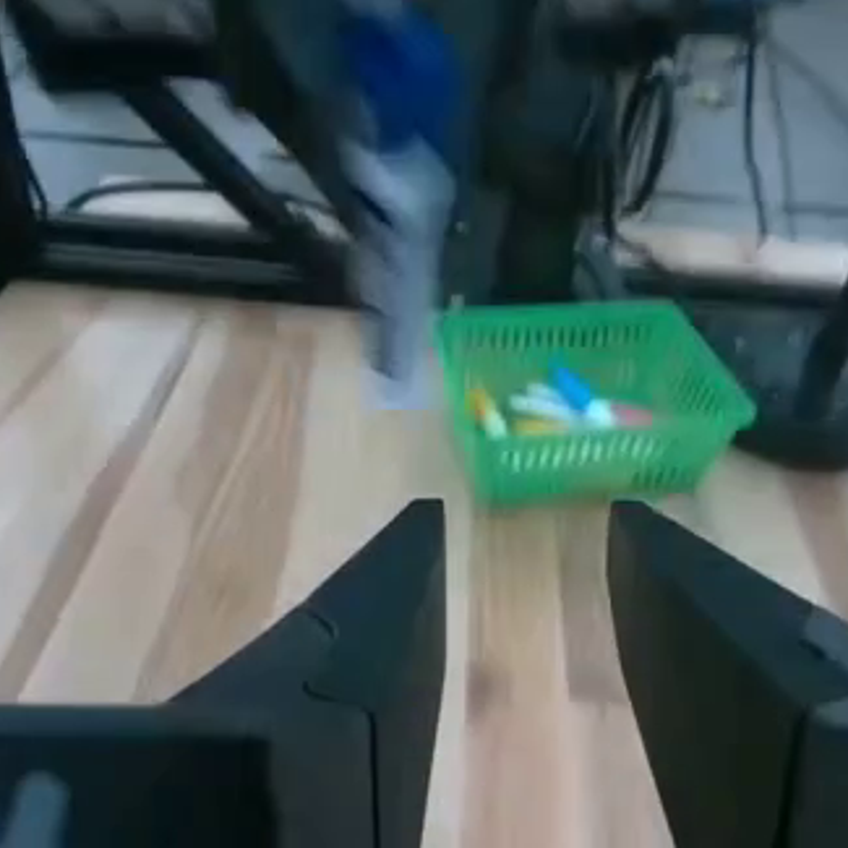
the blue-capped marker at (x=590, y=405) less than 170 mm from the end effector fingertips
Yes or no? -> no
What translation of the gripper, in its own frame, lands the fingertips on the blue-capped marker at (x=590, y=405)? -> 73 mm to the right, then 129 mm down, then 356 mm forward
